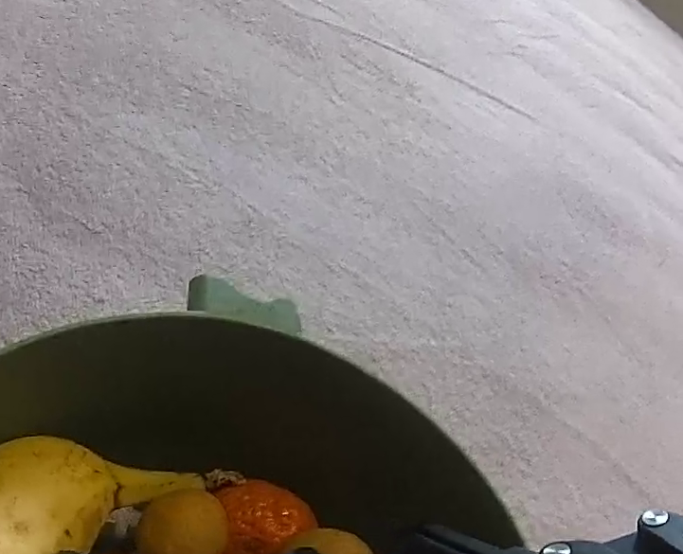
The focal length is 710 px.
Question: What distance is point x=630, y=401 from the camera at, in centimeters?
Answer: I'd say 39.7 cm.

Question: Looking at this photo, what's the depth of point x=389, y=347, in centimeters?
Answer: 32.3 cm or so.

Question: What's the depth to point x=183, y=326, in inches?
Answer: Estimated at 7.1 in.

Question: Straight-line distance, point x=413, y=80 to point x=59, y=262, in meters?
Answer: Approximately 0.330 m.

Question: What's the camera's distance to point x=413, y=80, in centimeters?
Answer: Looks like 51.1 cm.

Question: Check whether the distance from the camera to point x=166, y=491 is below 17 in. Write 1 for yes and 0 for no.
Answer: 1

